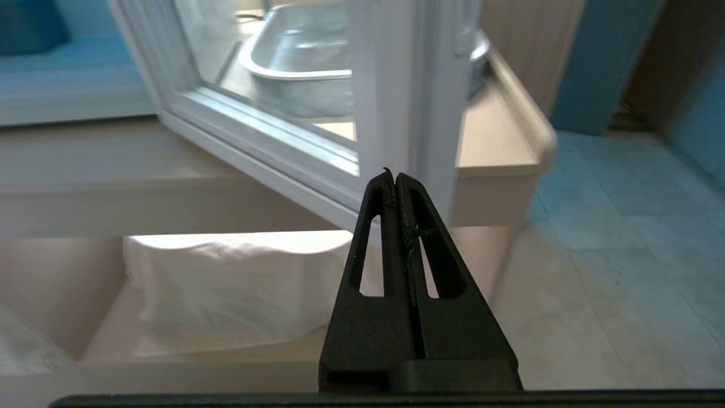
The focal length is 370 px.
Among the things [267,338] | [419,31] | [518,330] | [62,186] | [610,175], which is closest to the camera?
[419,31]

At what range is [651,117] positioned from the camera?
1.990 meters

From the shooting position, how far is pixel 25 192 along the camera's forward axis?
0.436 metres

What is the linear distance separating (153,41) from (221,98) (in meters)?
0.086

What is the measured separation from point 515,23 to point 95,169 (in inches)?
38.53

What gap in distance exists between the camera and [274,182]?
344 mm

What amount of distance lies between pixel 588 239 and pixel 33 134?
1.657 m

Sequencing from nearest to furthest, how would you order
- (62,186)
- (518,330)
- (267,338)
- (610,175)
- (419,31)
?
(419,31)
(62,186)
(267,338)
(518,330)
(610,175)

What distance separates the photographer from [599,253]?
142.0 centimetres

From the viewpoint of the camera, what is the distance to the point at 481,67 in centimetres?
51.6

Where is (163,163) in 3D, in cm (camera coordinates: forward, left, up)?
(44.2, 23.9, 5.0)

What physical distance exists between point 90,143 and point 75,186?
79mm

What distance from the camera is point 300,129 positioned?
0.336m

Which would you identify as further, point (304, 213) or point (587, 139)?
point (587, 139)

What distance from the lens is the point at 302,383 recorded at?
838mm

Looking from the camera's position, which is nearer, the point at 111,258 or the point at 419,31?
the point at 419,31

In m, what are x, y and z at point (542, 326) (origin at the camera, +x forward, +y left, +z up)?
(1.238, -0.596, -0.405)

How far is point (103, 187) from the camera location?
42.9 cm

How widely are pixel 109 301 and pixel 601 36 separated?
6.954 feet

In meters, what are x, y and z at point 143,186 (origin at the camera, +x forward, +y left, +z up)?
(0.427, 0.255, 0.022)

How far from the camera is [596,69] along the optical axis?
1782 millimetres

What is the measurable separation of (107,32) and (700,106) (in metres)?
2.286

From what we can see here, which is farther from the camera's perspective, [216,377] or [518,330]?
[518,330]
